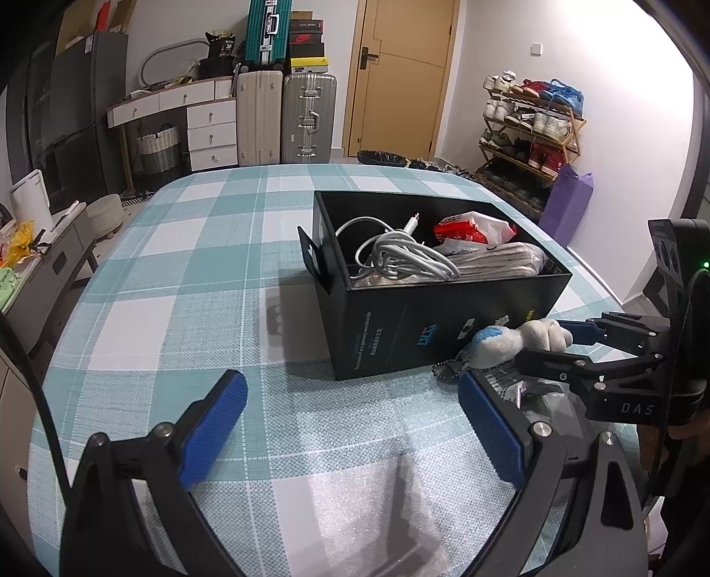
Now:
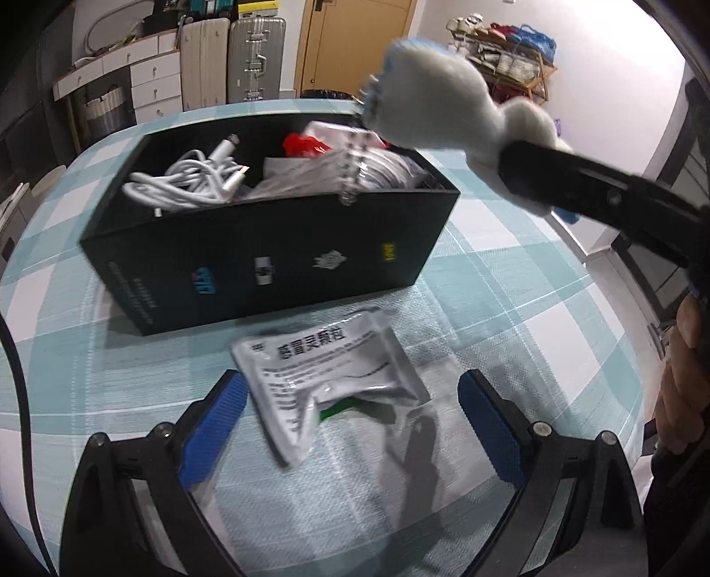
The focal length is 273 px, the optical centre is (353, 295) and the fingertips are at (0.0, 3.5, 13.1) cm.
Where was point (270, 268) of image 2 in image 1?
[471, 327]
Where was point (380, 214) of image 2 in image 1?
[536, 290]
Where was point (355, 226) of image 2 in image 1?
[523, 298]
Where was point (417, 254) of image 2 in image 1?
[541, 315]
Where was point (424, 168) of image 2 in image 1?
[544, 254]
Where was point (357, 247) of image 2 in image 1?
[517, 312]
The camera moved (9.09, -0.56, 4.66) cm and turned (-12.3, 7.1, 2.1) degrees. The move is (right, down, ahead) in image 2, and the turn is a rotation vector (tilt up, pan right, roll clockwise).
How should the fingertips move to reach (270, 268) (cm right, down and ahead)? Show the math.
Match in image 1: (471, 327)
Lens distortion: small
Without the rotation = (471, 327) rotated by (12.3, -7.1, -2.1) degrees = (433, 264)
Disparity in x = 433 - 270 = 163 px
Pixels from centre = 433 - 353 = 80 px
Depth = (focal length × move right - pixels from centre × move ahead) / disparity = (273 × 9.09 - 80 × 4.66) / 163 = (2481.57 - 372.8) / 163 = 2108.77 / 163 = 12.9 cm
Right of the camera ≈ -4.1 cm
Down from the camera ≈ -1.3 cm
From the fingertips = (right, down, depth) - fingertips = (-4.1, -1.3, 12.9) - (0.0, 3.5, 13.1) = (-4.1, -4.8, -0.2) cm
Would the fingertips close on that exact spot? no
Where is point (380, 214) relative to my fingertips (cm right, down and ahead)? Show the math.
Match in image 1: (536, 290)
Lens distortion: too large to triangulate
Depth by eye ≈ 11.8 cm
Right of the camera = (x - centre x) × depth / focal length = (380 - 353) × 11.8 / 273 = 1.2 cm
Down from the camera = (y - centre y) × depth / focal length = (214 - 295) × 11.8 / 273 = -3.5 cm
From the fingertips = (right, down, depth) - fingertips = (1.2, -3.5, 11.8) - (0.0, 3.5, 13.1) = (1.2, -7.0, -1.3) cm
Would the fingertips close on that exact spot? no
